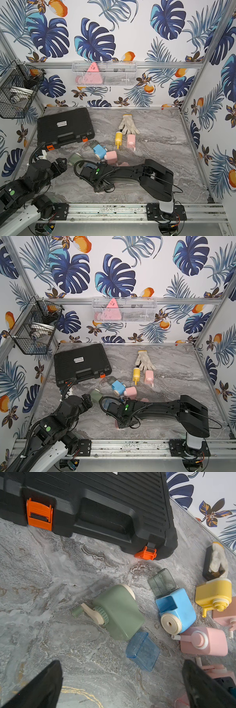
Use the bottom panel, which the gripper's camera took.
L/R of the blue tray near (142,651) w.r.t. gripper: right
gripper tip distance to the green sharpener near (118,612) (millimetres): 136
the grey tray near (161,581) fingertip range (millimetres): 305
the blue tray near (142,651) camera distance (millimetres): 260
